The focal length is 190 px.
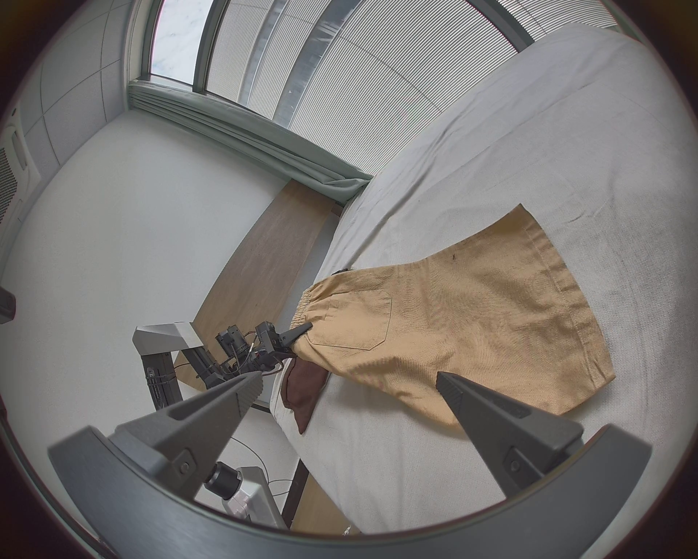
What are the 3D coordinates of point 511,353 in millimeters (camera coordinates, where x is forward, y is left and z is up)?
(156, -176, -79)

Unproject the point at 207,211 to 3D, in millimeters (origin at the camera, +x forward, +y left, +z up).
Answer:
(954, 870, 422)

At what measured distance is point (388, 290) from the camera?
0.346 meters

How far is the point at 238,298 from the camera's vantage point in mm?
899

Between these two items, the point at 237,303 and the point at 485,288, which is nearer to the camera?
the point at 485,288

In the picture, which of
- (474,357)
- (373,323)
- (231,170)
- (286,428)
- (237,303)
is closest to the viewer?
(474,357)

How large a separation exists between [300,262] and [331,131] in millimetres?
875

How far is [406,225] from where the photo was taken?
49.8cm

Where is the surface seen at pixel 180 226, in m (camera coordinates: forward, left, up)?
(0.854, 0.981, 0.312)

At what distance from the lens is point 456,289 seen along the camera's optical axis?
24.8 centimetres

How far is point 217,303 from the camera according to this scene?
84.1cm

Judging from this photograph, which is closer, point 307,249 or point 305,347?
point 305,347

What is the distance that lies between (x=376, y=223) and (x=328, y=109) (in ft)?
2.886

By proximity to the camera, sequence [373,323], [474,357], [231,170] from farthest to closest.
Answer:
[231,170], [373,323], [474,357]

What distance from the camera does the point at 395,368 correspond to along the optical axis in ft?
0.820

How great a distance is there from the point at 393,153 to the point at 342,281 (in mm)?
1092

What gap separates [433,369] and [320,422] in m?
0.341

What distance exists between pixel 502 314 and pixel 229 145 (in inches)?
66.81

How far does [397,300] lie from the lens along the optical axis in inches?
12.76

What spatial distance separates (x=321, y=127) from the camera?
3.288 feet

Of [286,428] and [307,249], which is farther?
[307,249]

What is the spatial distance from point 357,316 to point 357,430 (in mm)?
215

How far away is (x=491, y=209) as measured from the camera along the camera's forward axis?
10.42 inches
